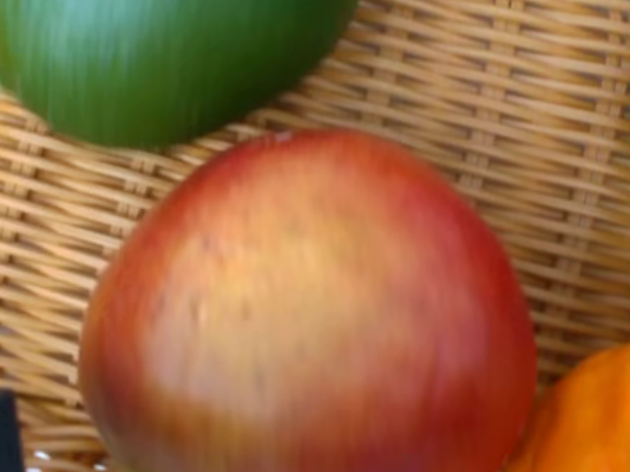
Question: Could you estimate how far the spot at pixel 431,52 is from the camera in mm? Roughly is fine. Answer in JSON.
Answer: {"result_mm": 212}

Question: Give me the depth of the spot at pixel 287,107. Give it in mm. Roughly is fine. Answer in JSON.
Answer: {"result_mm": 213}

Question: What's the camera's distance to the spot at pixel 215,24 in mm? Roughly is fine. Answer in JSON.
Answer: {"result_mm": 155}

